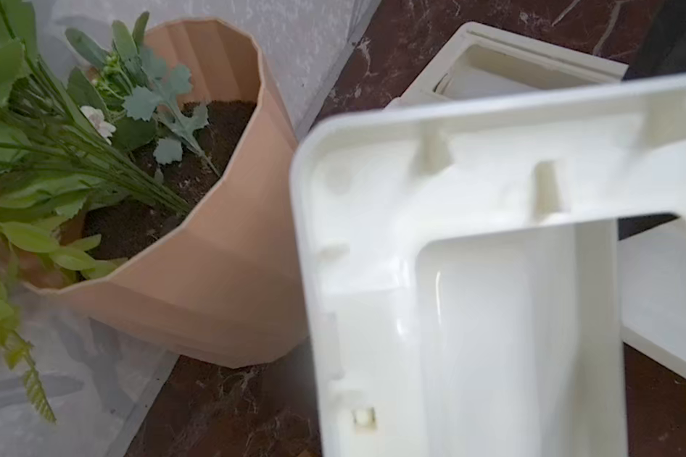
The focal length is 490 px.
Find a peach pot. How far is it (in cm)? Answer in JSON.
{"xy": [207, 292], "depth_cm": 28.5}
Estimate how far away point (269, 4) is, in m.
0.498
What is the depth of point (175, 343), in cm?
33.4
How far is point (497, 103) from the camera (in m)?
0.074
